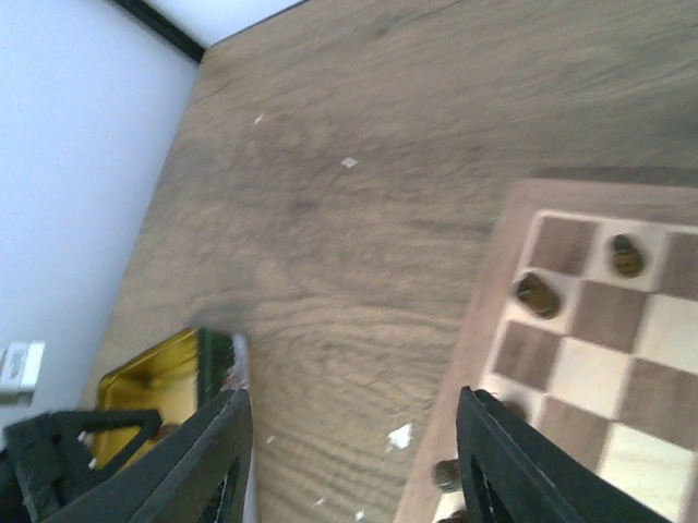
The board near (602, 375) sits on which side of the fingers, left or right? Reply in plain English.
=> Right, judging by the image.
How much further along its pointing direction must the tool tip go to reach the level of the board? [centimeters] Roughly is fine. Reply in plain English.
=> Estimated 9 centimeters.
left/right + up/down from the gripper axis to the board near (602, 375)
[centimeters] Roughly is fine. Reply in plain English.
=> Move 12 centimeters right and 6 centimeters down.
